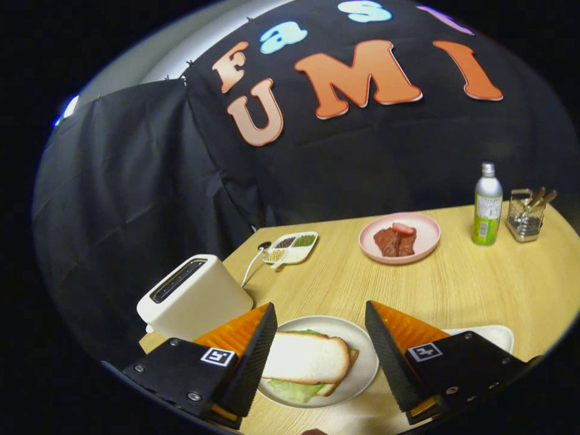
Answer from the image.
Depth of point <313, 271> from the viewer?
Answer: 46.5 centimetres
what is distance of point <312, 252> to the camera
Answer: 55.1 centimetres
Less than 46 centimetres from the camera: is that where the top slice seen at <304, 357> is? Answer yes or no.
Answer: Yes
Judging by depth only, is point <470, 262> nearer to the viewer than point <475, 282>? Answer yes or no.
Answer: No
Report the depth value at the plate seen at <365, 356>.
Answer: 19.1 centimetres
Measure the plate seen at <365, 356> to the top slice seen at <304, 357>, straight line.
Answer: 8.4 centimetres
